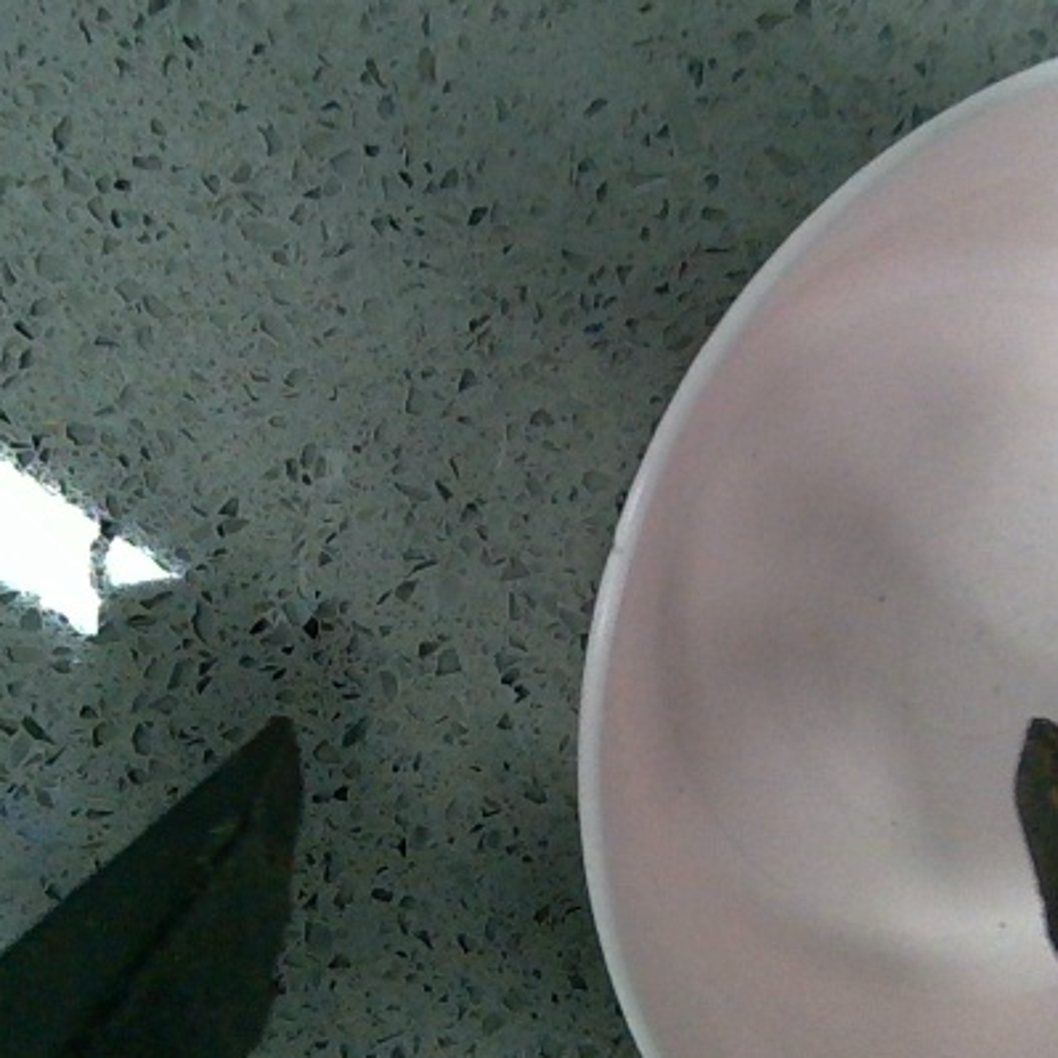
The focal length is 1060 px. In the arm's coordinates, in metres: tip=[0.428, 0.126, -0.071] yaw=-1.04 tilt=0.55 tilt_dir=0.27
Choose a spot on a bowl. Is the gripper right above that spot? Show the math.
Bowl: pixel (1038, 436)
Where the gripper would land: (585, 699)
Gap right in the picture ≈ 0.056 m
Gap up in the picture ≈ 0.033 m
Picture right, in the arm's axes = (cos(yaw), sin(yaw)) = (cos(-1.04), sin(-1.04)) = (0.506, -0.862)
Picture up, in the arm's axes = (-sin(yaw), cos(yaw)) = (0.862, 0.506)
Move = gap right · picture right + gap up · picture up = 0.056 · (0.506, -0.862) + 0.033 · (0.862, 0.506) = (0.057, -0.032) m
Target = tip + move = (0.428, 0.126) + (0.057, -0.032) = (0.485, 0.094) m
Length of the move = √(0.057² + (-0.032)²) = 0.065 m
Lined up (within 0.02 m)? 0.065 ≥ 0.02, so no
